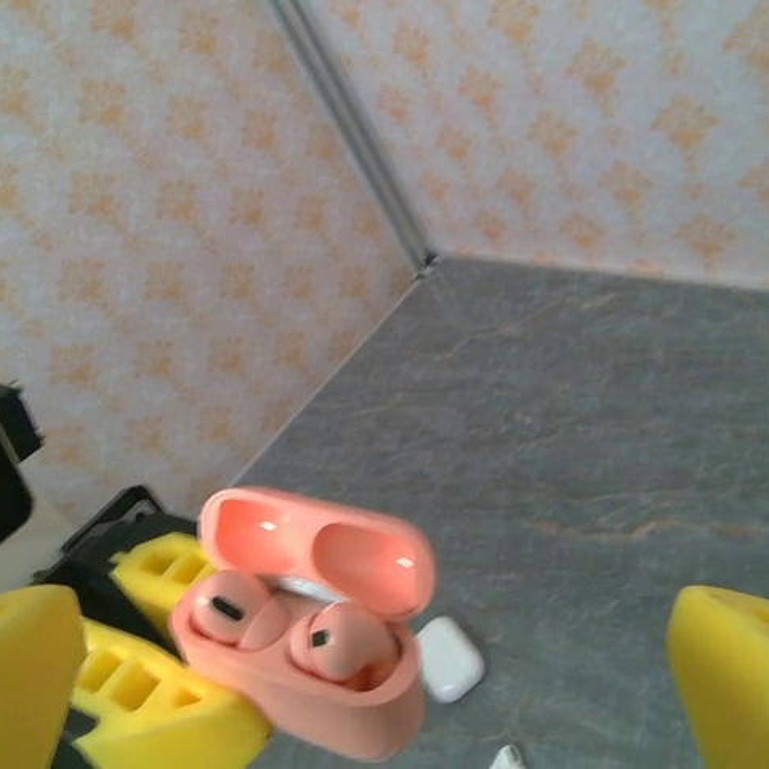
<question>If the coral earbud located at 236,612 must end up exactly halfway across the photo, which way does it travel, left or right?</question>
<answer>Right.</answer>
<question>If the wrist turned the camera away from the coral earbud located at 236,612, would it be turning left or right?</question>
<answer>Right.</answer>
